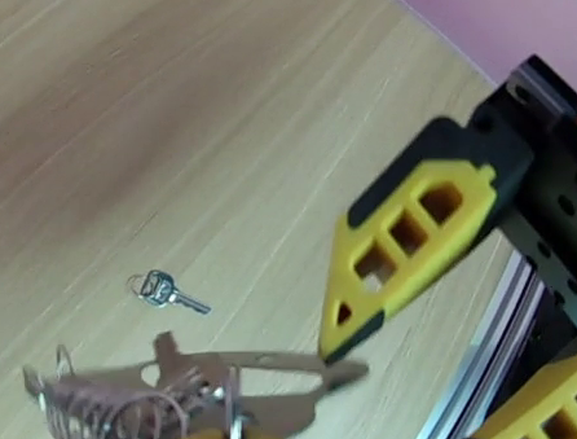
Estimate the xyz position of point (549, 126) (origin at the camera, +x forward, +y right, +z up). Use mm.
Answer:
(143, 77, 26)

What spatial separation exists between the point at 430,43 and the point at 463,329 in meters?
0.324

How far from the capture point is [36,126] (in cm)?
40.5

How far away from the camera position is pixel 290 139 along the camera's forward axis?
47.8 cm

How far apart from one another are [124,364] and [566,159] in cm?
32.5

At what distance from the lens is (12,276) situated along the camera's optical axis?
36.0cm

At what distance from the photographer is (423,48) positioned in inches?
22.91

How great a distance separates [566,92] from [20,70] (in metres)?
0.426

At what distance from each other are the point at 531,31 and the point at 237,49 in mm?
379

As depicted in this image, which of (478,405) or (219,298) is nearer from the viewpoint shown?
(219,298)

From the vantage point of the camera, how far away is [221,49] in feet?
1.606

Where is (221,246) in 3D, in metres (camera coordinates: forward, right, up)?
(0.423, -0.051, -0.021)

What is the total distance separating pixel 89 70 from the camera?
438 mm

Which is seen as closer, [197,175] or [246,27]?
[197,175]

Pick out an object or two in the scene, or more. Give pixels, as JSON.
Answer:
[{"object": "keyring", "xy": [157, 402]}]

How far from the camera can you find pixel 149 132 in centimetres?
43.6

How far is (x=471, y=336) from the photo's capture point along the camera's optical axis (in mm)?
468

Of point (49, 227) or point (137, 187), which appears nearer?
point (49, 227)
